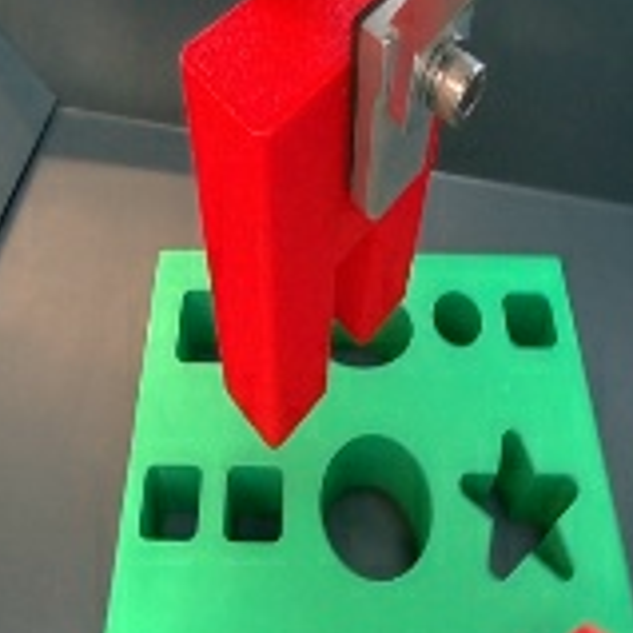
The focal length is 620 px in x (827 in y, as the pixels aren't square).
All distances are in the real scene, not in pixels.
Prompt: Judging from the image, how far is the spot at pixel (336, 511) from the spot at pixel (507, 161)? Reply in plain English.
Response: Straight-line distance, the spot at pixel (336, 511) to the spot at pixel (507, 161): 22.2 centimetres.

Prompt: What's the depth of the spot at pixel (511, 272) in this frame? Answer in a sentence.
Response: The picture puts the spot at pixel (511, 272) at a depth of 35.1 centimetres.

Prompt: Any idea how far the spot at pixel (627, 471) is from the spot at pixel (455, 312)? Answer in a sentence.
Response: The straight-line distance between the spot at pixel (627, 471) and the spot at pixel (455, 312) is 11.8 centimetres.

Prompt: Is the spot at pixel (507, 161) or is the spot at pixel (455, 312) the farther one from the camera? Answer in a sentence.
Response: Of the spot at pixel (507, 161) and the spot at pixel (455, 312), the more remote from the camera is the spot at pixel (507, 161).

